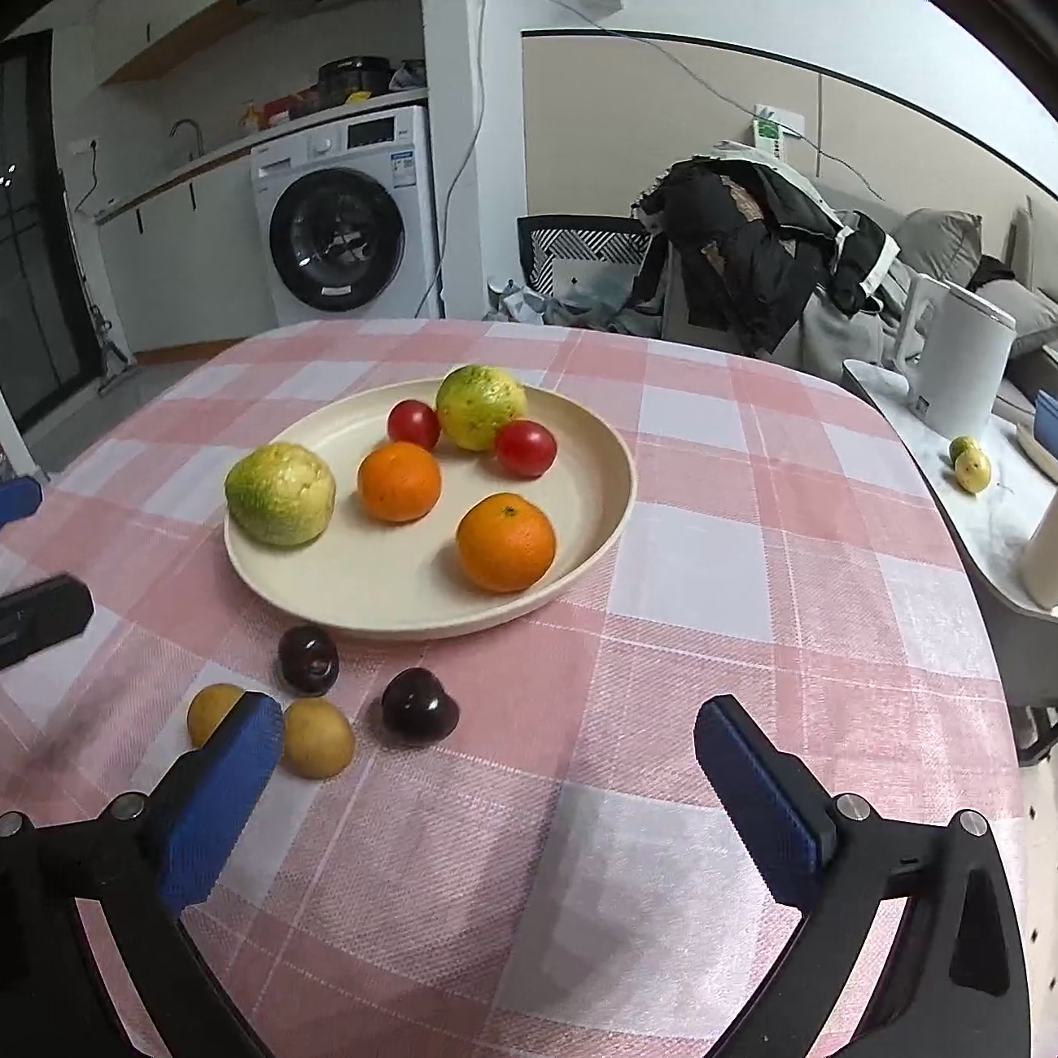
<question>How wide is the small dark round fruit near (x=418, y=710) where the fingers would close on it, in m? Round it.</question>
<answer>It measures about 0.03 meters.</answer>
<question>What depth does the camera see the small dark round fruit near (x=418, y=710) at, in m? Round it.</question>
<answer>0.16 meters from the camera.</answer>
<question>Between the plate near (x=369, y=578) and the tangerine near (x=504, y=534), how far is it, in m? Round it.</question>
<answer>0.07 meters or so.</answer>
